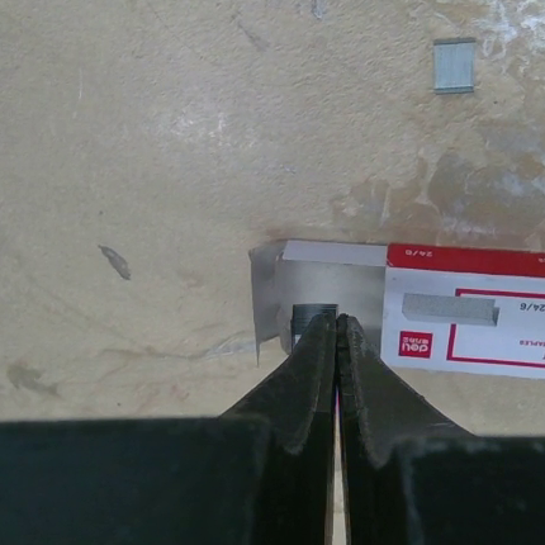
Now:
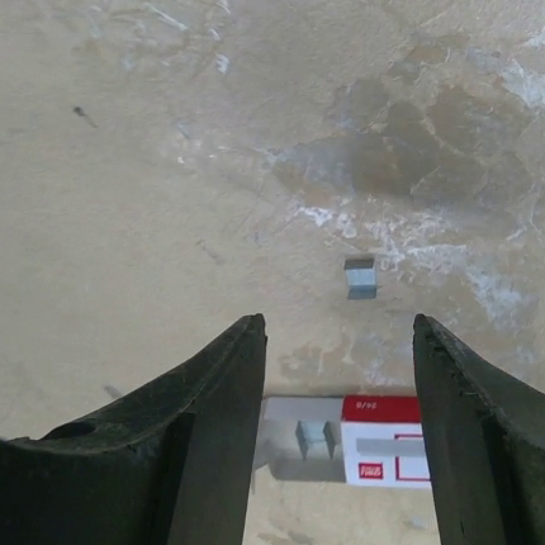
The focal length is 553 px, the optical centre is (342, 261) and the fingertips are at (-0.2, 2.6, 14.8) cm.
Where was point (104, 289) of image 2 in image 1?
[105, 97]
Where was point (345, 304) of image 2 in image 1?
[428, 111]
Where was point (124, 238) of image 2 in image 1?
[133, 13]
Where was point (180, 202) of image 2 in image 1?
out of view
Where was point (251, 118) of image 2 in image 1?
out of view
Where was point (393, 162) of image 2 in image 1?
out of view
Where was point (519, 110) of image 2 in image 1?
out of view
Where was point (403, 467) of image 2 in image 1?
[459, 340]
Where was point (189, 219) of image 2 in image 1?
out of view
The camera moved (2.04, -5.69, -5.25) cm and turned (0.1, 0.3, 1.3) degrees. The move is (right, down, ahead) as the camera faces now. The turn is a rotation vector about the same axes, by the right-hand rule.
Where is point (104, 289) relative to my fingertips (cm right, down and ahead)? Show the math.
Same point in image 1: (105, 97)
Lens distortion: small
Without the rotation = (105, 97) rotated by (-0.1, -0.3, -1.3) degrees = (98, 103)
Disparity in y = 103 - 289 = -186 px
Pixels from centre = 103 - 261 = -158 px
Depth = (focal length · move down - pixels from centre · move ahead) / disparity = (553 · (-5.69) - (-158) · (-5.25)) / (-186) = (-3146.57 - 829.5) / (-186) = -3976.07 / (-186) = 21.4 cm
Right of the camera = (x - centre x) · depth / focal length = (104 - 342) · 21.4 / 553 = -9.2 cm
Down from the camera = (y - centre y) · depth / focal length = (289 - 261) · 21.4 / 553 = 1.1 cm
From the fingertips = (right, down, depth) - fingertips = (-9.2, 1.1, 21.4) - (-0.2, 2.6, 14.8) = (-9.0, -1.5, 6.6) cm
Would the fingertips close on that exact spot? no
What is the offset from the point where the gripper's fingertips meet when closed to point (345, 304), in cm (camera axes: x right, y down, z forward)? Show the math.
Same point in image 1: (428, 111)
Lens distortion: small
Without the rotation = (428, 111) rotated by (-0.1, -0.3, -1.3) degrees = (422, 110)
Disparity in y = 110 - 304 = -194 px
Pixels from centre = 110 - 261 = -151 px
Depth = (focal length · move down - pixels from centre · move ahead) / disparity = (553 · (-5.69) - (-151) · (-5.25)) / (-194) = (-3146.57 - 792.75) / (-194) = -3939.32 / (-194) = 20.3 cm
Right of the camera = (x - centre x) · depth / focal length = (345 - 342) · 20.3 / 553 = 0.1 cm
Down from the camera = (y - centre y) · depth / focal length = (304 - 261) · 20.3 / 553 = 1.6 cm
From the fingertips = (right, down, depth) - fingertips = (0.1, 1.6, 20.3) - (-0.2, 2.6, 14.8) = (0.3, -1.0, 5.5) cm
Would the fingertips close on that exact spot? no
